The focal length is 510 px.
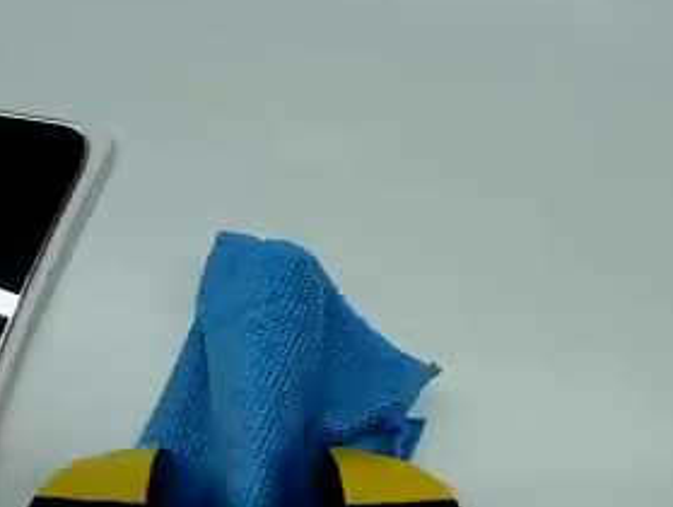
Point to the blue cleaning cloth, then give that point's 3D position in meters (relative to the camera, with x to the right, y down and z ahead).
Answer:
[273, 411], at (-0.011, 0.031, 0.096)

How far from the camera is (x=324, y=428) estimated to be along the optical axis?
0.346 feet

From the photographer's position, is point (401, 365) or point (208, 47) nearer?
point (401, 365)

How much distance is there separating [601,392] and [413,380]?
7.7 cm

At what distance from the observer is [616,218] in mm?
174

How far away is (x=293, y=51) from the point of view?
0.634ft

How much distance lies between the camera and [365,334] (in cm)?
11.8

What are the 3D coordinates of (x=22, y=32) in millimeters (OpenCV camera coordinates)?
(-146, -108, 193)

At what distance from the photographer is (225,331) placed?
105 millimetres

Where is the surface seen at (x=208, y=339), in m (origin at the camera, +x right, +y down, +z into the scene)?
(-0.027, 0.019, 0.106)

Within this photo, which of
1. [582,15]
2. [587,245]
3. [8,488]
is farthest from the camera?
[582,15]

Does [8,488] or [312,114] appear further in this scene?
[312,114]

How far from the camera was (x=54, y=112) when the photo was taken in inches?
6.75

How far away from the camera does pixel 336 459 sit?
0.10m

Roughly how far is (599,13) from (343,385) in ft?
0.81

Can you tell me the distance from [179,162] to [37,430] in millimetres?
100

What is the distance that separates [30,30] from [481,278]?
22.5 cm

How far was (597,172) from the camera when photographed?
0.598 ft
